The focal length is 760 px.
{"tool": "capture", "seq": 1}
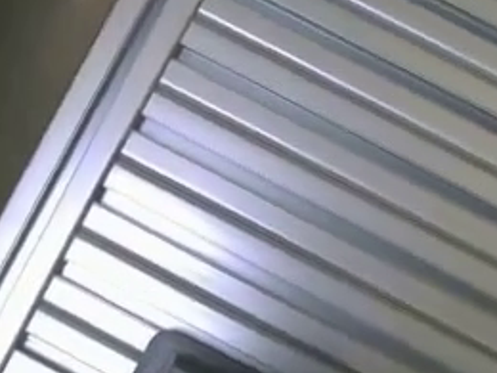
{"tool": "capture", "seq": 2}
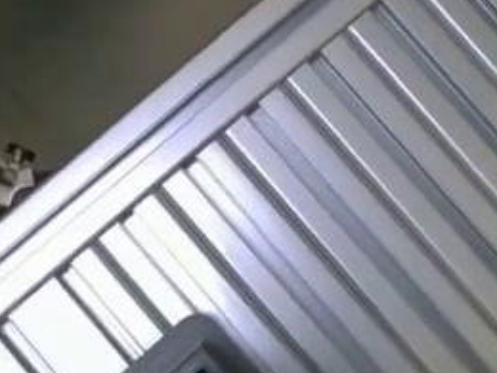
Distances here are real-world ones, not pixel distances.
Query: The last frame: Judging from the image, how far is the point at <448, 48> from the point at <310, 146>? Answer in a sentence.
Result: Taking depth into account, the point at <448, 48> and the point at <310, 146> are 84 mm apart.
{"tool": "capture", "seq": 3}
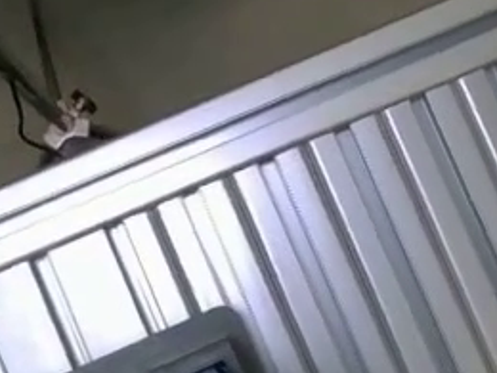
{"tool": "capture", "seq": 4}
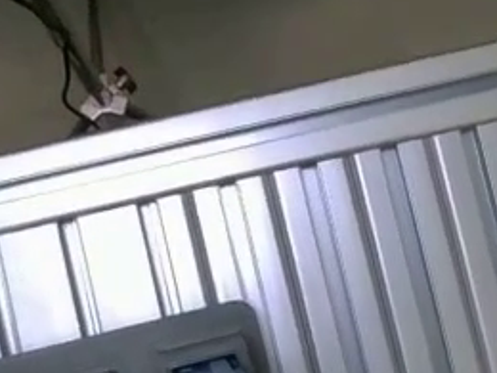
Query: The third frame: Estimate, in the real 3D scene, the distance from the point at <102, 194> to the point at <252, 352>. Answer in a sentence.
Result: The point at <102, 194> and the point at <252, 352> sit about 105 mm from each other.
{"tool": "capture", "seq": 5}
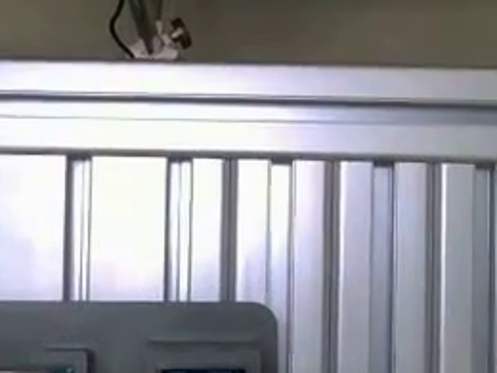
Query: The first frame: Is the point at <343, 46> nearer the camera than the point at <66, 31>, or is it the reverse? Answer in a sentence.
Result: Of the point at <343, 46> and the point at <66, 31>, the camera is closer to the point at <343, 46>.
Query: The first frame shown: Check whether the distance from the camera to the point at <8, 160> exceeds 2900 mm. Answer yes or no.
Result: No.
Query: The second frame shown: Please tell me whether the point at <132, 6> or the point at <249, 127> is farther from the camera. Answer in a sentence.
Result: Ranking the point at <132, 6> and the point at <249, 127> by depth, the farther comes out as the point at <132, 6>.
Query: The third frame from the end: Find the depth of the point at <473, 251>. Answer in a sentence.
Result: The distance from the camera to the point at <473, 251> comes out to 368 mm.
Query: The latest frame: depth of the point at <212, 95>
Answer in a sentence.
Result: The camera sees the point at <212, 95> at a depth of 299 mm.
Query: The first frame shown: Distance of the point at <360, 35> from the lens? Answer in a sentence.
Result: Seen from the camera, the point at <360, 35> lies at a depth of 381 mm.
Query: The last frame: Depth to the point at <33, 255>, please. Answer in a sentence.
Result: The depth of the point at <33, 255> is 287 mm.
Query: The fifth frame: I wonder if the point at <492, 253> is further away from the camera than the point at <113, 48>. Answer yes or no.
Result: No.
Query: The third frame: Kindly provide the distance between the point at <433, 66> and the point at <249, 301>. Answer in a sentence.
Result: Taking depth into account, the point at <433, 66> and the point at <249, 301> are 146 mm apart.
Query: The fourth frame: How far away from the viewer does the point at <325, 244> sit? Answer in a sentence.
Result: The point at <325, 244> is at a depth of 365 mm.
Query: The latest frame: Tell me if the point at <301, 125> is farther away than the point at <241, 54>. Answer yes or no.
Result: No.
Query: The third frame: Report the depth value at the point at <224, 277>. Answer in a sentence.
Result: The point at <224, 277> is at a depth of 359 mm.
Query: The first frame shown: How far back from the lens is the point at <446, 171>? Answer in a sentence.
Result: Seen from the camera, the point at <446, 171> lies at a depth of 373 mm.
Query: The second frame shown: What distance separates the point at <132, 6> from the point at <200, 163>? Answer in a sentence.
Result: The 3D distance between the point at <132, 6> and the point at <200, 163> comes to 942 mm.
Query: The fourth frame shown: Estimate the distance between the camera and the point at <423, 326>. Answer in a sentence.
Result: The image puts the point at <423, 326> at a depth of 362 mm.
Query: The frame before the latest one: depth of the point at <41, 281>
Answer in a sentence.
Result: Measured from the camera, the point at <41, 281> is 351 mm away.
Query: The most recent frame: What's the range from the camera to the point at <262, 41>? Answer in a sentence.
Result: From the lens, the point at <262, 41> is about 1170 mm away.
